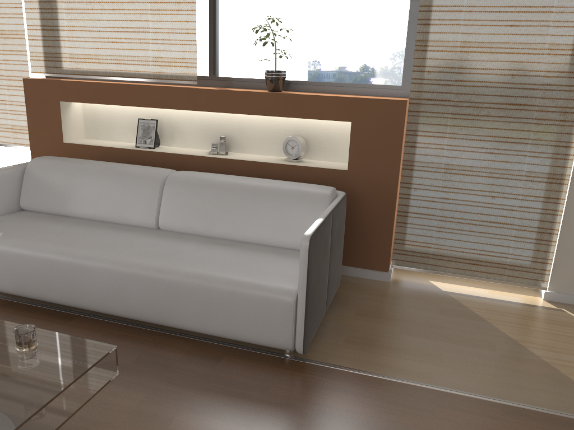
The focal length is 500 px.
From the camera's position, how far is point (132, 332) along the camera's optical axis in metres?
2.60

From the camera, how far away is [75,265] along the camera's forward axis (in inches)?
102

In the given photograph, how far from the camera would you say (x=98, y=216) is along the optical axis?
10.4 feet

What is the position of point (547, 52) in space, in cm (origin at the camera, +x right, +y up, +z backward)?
(148, 92, -282)

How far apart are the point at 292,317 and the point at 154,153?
1.92 m

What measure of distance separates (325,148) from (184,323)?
5.42ft

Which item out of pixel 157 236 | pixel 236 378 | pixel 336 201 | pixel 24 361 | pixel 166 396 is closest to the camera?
pixel 24 361

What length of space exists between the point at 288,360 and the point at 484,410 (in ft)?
2.93

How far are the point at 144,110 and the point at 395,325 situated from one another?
2.49m

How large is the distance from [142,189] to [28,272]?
0.79 meters

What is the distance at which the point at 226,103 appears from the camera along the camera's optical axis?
133 inches

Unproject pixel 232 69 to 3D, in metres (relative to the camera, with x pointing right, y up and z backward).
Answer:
(-0.40, 1.08, -3.68)

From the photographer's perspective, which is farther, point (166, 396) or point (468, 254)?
point (468, 254)

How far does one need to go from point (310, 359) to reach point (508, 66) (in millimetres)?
2020

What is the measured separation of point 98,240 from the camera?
2.81 meters

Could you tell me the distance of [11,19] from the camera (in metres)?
3.82

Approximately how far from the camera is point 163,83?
3.83 m

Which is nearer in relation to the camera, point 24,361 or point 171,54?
point 24,361

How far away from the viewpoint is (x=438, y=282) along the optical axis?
3.39 meters

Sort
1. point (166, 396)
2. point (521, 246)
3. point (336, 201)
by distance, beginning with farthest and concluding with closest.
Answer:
point (521, 246) > point (336, 201) > point (166, 396)

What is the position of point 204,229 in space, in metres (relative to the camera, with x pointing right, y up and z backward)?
(-0.49, -0.09, -2.96)

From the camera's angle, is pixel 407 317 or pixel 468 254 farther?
pixel 468 254

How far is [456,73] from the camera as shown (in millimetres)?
2992
